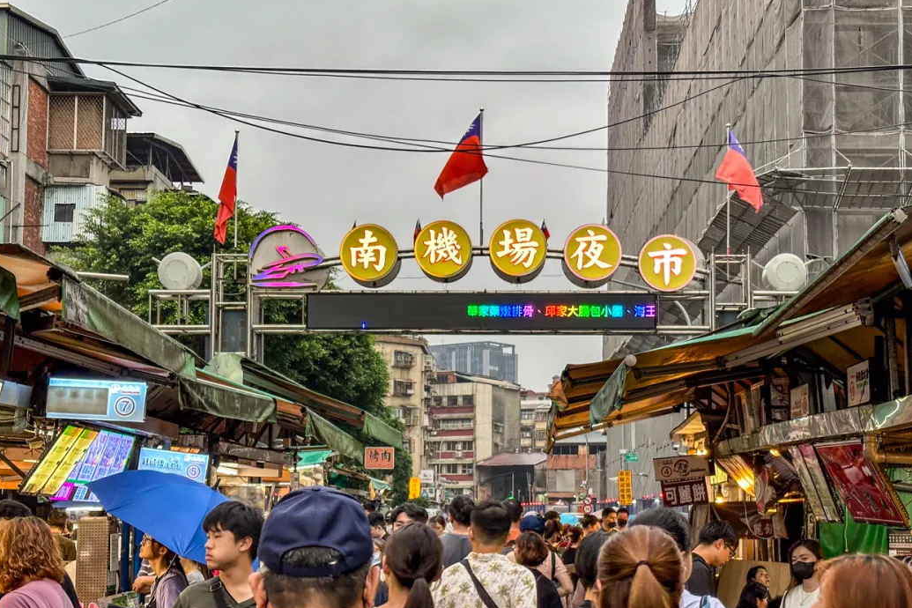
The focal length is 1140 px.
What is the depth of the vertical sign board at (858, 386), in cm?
907.8
